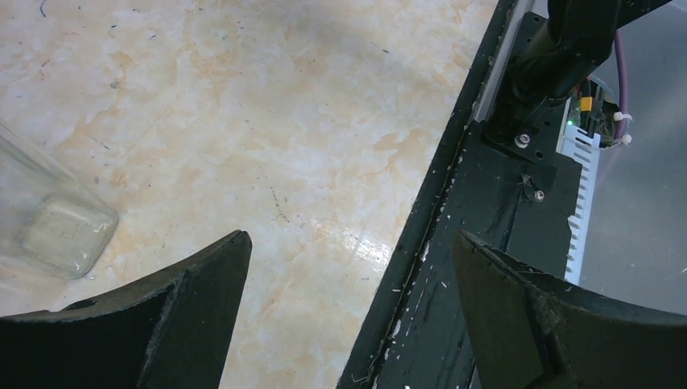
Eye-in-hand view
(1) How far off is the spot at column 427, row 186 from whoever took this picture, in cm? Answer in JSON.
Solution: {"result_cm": 30.4}
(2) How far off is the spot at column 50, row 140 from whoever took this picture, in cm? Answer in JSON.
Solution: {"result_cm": 25.9}
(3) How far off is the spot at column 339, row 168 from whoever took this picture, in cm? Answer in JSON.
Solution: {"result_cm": 29.3}
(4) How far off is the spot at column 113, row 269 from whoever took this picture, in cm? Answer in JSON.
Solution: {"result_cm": 23.4}
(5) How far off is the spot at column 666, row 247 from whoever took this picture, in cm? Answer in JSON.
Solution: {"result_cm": 31.8}
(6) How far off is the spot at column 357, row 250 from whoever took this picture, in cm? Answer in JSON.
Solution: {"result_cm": 26.9}
